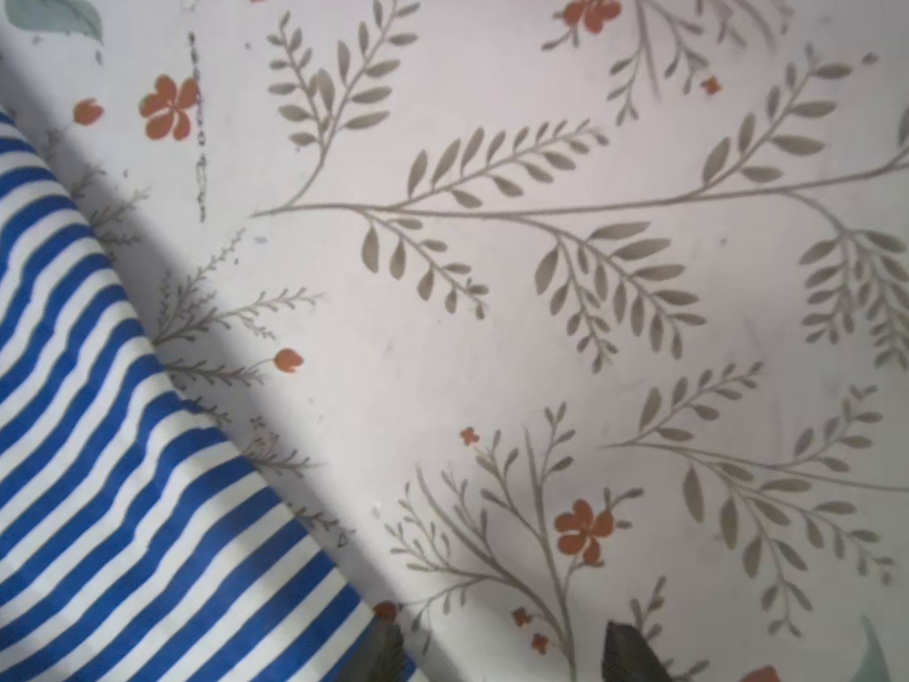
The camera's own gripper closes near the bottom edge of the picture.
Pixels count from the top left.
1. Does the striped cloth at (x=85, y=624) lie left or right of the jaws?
left
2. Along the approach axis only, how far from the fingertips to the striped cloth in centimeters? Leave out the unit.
2.1
